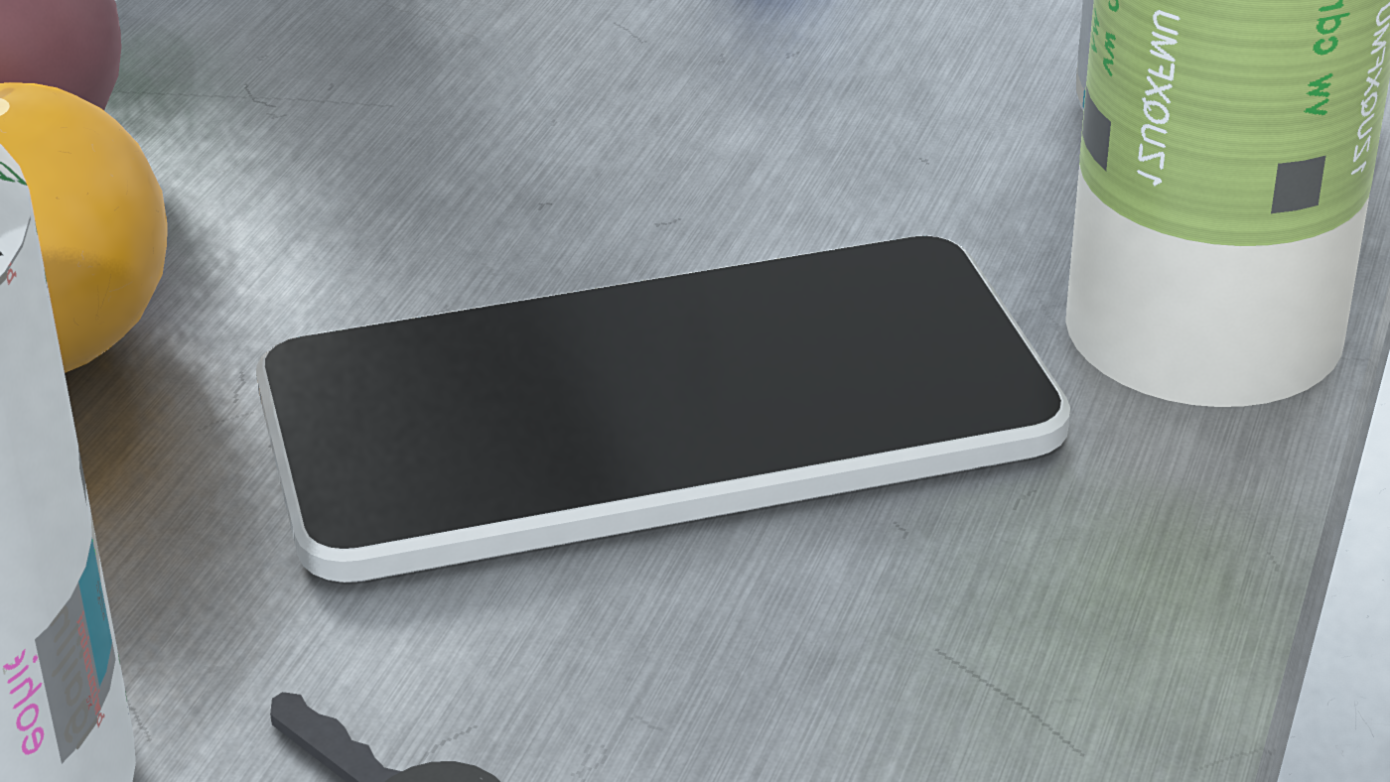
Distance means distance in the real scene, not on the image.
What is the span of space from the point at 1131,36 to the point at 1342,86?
0.136 ft

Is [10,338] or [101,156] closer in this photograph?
[10,338]

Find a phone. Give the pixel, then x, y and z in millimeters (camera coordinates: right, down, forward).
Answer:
[647,405], at (-10, 3, 526)

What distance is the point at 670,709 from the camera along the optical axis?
465mm

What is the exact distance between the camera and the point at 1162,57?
0.497 m

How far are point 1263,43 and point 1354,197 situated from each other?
0.049 meters

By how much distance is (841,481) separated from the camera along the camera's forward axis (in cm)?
51.1

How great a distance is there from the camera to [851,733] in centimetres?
45.9

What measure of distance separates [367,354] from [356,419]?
2.3 cm

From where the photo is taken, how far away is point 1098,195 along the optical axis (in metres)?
0.528

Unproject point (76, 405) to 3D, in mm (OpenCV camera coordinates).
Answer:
(-130, 3, 542)

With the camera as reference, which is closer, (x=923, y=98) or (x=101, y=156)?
(x=101, y=156)

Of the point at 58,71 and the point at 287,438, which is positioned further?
the point at 58,71

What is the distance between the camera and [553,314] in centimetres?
55.3

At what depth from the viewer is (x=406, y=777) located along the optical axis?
1.465 feet

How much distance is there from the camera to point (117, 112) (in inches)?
25.25

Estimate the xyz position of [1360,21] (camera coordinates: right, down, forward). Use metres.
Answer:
(0.127, -0.070, 0.489)

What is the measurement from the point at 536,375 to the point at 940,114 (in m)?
0.153
